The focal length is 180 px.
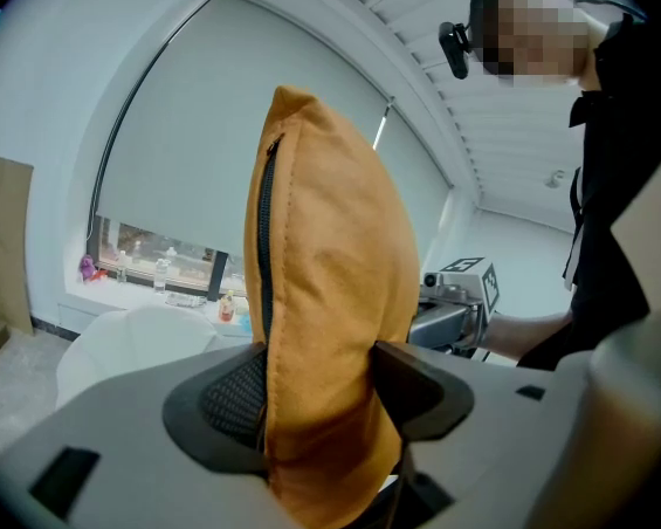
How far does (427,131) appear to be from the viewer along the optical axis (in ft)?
5.148

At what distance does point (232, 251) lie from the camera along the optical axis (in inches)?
41.82

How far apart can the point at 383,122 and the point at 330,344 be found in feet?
6.398

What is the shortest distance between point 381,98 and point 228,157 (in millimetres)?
1499

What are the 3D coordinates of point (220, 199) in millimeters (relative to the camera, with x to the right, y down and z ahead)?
(-677, -399, 939)

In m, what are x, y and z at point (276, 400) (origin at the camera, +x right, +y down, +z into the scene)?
(-0.025, 0.065, 0.070)

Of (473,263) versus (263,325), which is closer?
(263,325)

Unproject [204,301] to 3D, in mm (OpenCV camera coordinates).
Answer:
(-855, 258, 1033)

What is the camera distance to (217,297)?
1134mm

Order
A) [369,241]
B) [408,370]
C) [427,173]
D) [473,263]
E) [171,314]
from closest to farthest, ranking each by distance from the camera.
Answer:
[408,370], [369,241], [473,263], [171,314], [427,173]

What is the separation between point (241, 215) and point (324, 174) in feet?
3.764

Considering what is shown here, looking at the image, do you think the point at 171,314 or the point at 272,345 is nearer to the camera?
the point at 272,345

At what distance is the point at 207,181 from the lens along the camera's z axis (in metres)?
0.869

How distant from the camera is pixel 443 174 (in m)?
2.156

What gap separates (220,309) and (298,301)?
118.4 cm

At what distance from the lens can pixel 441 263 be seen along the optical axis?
247.0cm

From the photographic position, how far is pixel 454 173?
210.3cm

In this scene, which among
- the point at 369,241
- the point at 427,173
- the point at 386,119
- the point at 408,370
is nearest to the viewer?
the point at 408,370

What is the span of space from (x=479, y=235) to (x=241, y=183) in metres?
3.670

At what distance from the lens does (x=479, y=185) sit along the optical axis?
2365 millimetres

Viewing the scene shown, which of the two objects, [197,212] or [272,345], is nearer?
[272,345]

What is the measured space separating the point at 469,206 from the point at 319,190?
12.281 feet

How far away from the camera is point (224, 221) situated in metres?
0.987
